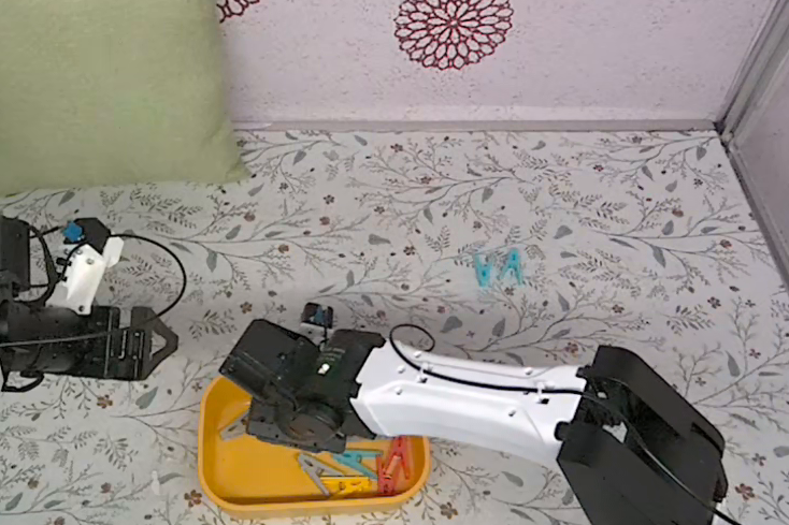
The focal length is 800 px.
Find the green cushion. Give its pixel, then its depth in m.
(79, 47), 0.985 m
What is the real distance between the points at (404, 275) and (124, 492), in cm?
43.9
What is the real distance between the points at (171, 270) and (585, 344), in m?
0.55
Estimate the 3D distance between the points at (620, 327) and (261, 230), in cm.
49.2
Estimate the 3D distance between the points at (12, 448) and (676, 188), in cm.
96.2
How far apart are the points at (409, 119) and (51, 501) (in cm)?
76.1
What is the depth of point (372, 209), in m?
1.14
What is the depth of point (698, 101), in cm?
125.4
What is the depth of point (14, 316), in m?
0.61
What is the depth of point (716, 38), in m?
1.18
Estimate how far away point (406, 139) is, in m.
1.24
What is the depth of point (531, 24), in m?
1.16
